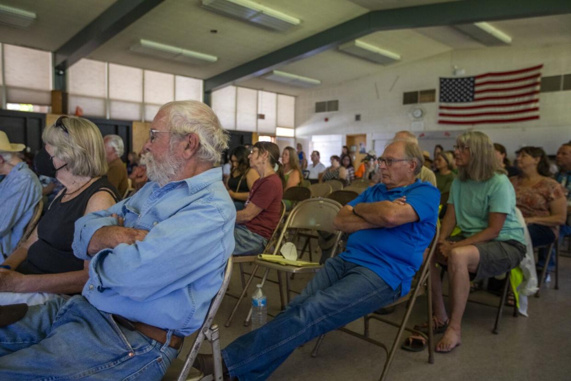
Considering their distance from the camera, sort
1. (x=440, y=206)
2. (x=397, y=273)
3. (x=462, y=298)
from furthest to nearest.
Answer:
(x=440, y=206) → (x=462, y=298) → (x=397, y=273)

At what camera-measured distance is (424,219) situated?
2.17m

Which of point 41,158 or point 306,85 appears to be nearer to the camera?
point 41,158

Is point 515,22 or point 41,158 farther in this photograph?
point 515,22

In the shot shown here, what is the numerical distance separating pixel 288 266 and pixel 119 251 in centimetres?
140

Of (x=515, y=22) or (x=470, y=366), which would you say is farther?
(x=515, y=22)

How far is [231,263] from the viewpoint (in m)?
1.42

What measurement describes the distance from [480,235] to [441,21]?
647 cm

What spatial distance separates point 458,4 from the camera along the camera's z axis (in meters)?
7.62

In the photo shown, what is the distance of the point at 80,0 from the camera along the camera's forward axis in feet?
24.8

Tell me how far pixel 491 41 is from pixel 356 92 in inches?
192

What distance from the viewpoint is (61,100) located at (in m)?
10.5

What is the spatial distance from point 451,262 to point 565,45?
1070cm

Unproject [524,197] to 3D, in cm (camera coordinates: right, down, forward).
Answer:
(223, 6, 376)

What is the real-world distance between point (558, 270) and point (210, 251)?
479 cm

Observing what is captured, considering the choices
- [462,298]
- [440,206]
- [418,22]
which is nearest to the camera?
[462,298]

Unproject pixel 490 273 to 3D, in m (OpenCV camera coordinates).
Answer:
(1.40, 0.57, 2.76)

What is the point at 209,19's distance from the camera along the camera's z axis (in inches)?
348

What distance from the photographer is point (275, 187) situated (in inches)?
127

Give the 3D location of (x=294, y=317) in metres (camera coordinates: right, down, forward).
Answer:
(0.04, 0.59, 1.87)

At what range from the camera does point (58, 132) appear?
191cm

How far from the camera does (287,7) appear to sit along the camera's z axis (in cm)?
850

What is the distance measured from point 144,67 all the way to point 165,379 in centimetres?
1252
